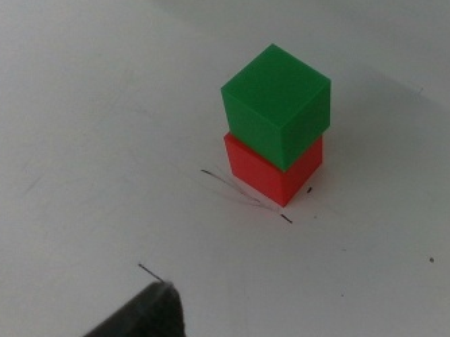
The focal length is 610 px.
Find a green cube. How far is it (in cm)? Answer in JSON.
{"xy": [278, 92], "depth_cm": 37.5}
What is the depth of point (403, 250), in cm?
42.6
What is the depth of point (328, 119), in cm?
41.1
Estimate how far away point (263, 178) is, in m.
0.431
